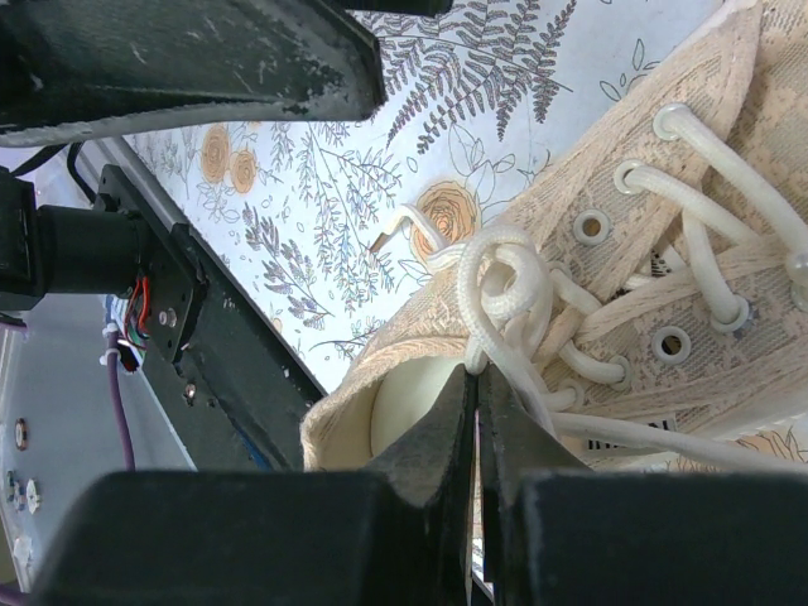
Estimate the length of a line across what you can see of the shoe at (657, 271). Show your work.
Real size ≈ 9.0 cm
Endpoints: (652, 73), (663, 449)
Apparent size = sqrt((663 - 652)^2 + (449 - 73)^2) = 376 px
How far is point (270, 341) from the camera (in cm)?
32.6
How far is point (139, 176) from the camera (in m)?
0.430
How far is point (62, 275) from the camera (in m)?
0.367
